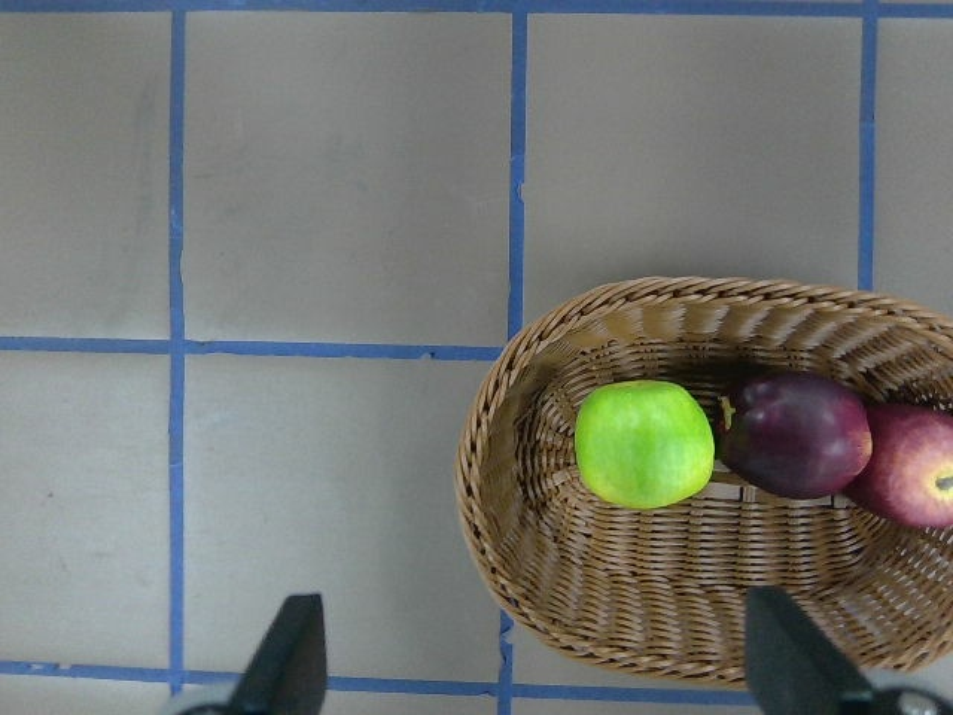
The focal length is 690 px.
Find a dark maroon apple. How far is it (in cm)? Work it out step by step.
Location: (792, 431)
Opposite edges: (794, 373), (794, 498)
Size in the image = 498 - 373 = 125 px
True size ≈ 7.3 cm
Depth = focal length × true size / size in the image = 690 × 7.3 / 125 = 40.3 cm
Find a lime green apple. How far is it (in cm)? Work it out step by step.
Location: (644, 431)
Opposite edges: (575, 444), (714, 444)
Size in the image = 714 - 575 = 139 px
True size ≈ 7.8 cm
Depth = focal length × true size / size in the image = 690 × 7.8 / 139 = 38.7 cm
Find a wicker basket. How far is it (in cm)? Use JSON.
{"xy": [636, 592], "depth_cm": 45.7}
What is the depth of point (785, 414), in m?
0.39
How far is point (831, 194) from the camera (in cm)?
46.4
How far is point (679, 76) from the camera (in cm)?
46.3
